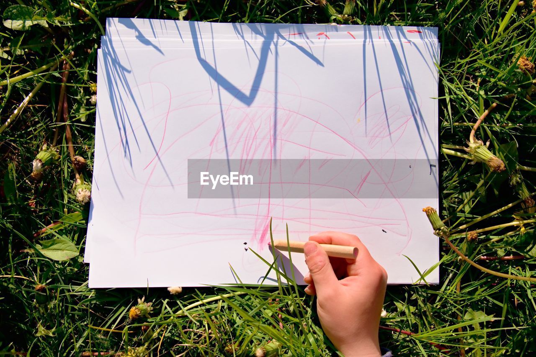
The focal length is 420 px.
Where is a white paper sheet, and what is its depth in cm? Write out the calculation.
Position in the image: (249, 128)
Edges: (94, 181), (436, 117)
Size in the image = √((436 - 94)² + (181 - 117)²) = 348 px
Physical size ≈ 31.1 cm
Depth = focal length × physical size / size in the image = 420 × 31.1 / 348 = 37.5 cm
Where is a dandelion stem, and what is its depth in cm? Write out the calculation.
Position in the image: (195, 305)
Edges: (153, 334), (244, 291)
Size in the image = √((244 - 153)² + (334 - 291)²) = 101 px
Physical size ≈ 8.7 cm
Depth = focal length × physical size / size in the image = 420 × 8.7 / 101 = 36.2 cm
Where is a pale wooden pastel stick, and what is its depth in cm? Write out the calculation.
Position in the image: (325, 247)
Edges: (273, 244), (357, 253)
Size in the image = √((357 - 273)² + (253 - 244)²) = 84 px
Physical size ≈ 6.8 cm
Depth = focal length × physical size / size in the image = 420 × 6.8 / 84 = 34.0 cm
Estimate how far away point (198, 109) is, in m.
0.376
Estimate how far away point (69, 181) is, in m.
0.377
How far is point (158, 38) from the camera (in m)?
0.376
